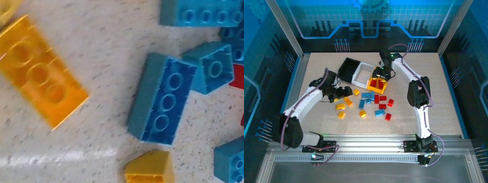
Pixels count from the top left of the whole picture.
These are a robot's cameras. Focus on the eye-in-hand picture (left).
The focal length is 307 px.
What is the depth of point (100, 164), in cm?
23.7
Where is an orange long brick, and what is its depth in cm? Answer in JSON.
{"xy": [35, 71], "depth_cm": 17.5}
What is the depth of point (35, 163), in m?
0.212
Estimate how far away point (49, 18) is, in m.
0.192
